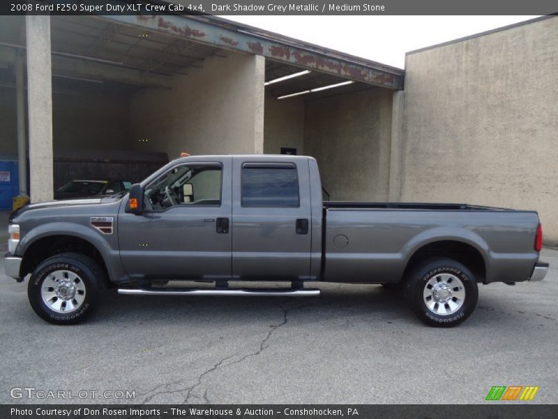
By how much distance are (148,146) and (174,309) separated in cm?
1782

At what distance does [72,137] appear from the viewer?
24.3 m

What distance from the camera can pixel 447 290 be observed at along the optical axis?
16.6 ft

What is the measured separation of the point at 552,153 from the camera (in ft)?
38.8

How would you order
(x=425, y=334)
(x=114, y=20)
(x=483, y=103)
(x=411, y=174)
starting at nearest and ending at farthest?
(x=425, y=334) → (x=114, y=20) → (x=483, y=103) → (x=411, y=174)

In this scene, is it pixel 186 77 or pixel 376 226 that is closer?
pixel 376 226

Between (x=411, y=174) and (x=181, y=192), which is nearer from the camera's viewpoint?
(x=181, y=192)

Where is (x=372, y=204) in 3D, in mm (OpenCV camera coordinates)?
(1403, -78, 6320)

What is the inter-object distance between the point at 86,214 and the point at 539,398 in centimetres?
486

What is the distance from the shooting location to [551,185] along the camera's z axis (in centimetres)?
1194

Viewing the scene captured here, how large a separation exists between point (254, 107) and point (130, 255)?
8341mm

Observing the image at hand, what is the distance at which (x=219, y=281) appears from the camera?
16.9 feet

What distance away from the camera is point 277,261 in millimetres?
5023

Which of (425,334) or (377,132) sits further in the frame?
(377,132)

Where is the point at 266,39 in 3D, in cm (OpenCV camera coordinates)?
(-35, -491, 1221)

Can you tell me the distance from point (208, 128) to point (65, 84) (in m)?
10.8

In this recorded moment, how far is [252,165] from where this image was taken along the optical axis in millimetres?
5207

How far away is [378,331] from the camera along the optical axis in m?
4.92

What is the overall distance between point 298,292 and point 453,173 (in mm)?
11424

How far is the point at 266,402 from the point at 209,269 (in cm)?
204

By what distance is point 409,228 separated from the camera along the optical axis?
504cm

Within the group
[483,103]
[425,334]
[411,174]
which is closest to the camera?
[425,334]

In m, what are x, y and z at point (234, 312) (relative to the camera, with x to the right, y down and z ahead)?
(-0.59, 1.34, 5.51)
